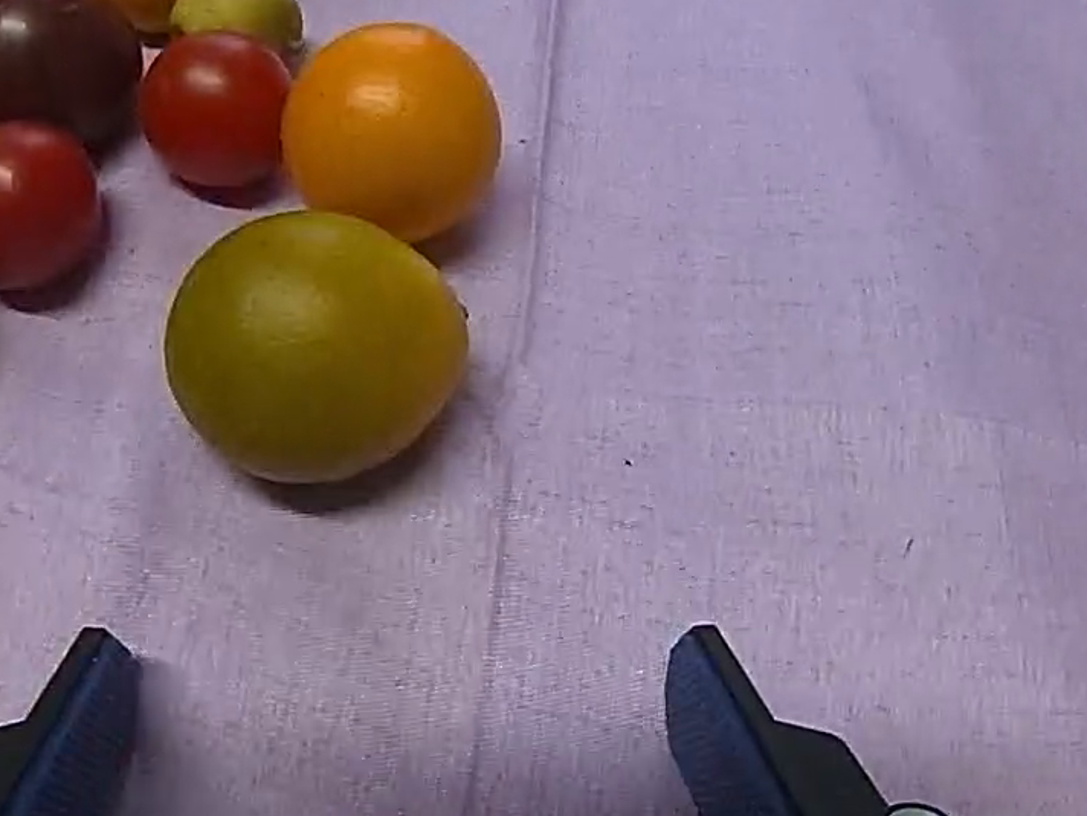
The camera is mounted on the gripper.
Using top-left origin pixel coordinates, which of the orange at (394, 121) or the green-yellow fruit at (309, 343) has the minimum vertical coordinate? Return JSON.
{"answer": "the orange"}

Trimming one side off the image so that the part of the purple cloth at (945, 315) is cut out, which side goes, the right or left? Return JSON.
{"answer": "right"}

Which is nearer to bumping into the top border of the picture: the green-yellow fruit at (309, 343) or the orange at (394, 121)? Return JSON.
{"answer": "the orange"}

